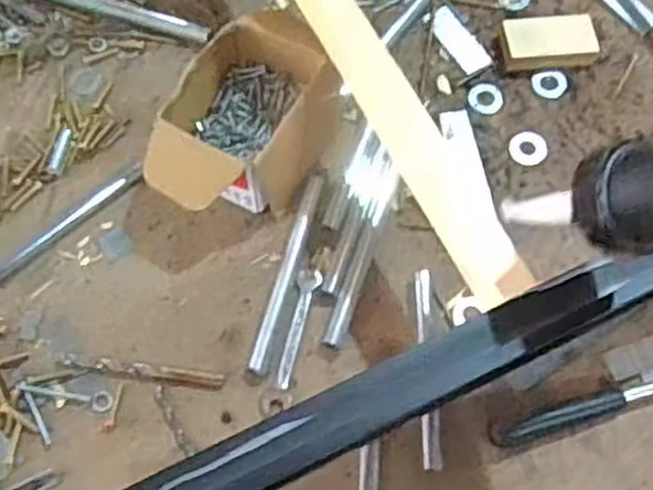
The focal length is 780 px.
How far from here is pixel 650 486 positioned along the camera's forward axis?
576 mm

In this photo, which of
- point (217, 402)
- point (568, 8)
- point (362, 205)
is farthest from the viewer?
point (568, 8)

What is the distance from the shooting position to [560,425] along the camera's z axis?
59.1 cm

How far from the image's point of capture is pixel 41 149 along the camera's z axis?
665 millimetres

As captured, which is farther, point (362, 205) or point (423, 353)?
point (362, 205)

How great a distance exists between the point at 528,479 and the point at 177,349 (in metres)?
0.28

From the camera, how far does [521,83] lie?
71.7cm

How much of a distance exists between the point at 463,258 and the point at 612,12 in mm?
362

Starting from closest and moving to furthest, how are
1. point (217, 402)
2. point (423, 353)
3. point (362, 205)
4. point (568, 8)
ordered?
point (423, 353) → point (217, 402) → point (362, 205) → point (568, 8)

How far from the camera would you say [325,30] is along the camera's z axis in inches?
23.63

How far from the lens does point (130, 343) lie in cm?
59.7

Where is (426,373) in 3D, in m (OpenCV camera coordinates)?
(0.061, 0.079, 0.481)

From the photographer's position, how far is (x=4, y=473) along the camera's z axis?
1.821 feet

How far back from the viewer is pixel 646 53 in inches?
29.00

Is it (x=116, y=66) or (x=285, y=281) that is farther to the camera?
(x=116, y=66)

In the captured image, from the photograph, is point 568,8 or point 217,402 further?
point 568,8

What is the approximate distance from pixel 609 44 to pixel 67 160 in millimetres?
496

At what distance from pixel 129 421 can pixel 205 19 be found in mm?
374

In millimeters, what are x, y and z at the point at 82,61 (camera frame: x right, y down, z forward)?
(-221, -166, 702)

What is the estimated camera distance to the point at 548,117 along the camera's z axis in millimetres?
704

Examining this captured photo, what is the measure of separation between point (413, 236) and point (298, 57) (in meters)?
0.17

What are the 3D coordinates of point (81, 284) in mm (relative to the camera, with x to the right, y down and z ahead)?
(-198, 32, 620)

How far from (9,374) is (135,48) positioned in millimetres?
314
